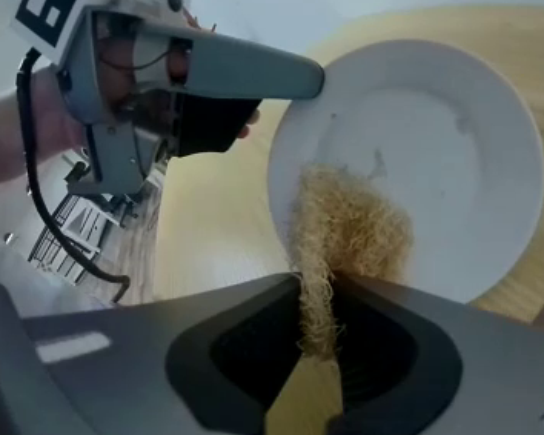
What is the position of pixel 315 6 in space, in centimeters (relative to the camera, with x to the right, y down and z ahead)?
(10.3, -60.7, 49.3)

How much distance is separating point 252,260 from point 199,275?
0.076 m

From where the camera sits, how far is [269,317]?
0.276 feet

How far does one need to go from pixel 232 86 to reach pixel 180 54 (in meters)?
0.033

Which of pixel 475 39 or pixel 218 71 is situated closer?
pixel 218 71

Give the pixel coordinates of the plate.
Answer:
(441,160)

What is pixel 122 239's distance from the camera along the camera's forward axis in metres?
3.461

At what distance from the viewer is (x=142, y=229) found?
10.259 feet

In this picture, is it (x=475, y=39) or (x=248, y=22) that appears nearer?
(x=475, y=39)

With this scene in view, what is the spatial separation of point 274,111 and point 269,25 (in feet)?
2.710

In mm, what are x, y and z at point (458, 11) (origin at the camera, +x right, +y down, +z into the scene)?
(270, -296, 184)

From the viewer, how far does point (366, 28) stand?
328mm

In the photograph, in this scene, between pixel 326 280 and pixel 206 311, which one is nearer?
pixel 206 311

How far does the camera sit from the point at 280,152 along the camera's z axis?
148mm

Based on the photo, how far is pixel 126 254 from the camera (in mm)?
3044

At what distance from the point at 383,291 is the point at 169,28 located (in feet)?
0.506

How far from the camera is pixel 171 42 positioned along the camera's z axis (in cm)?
9.5

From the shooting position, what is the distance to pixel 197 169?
398mm
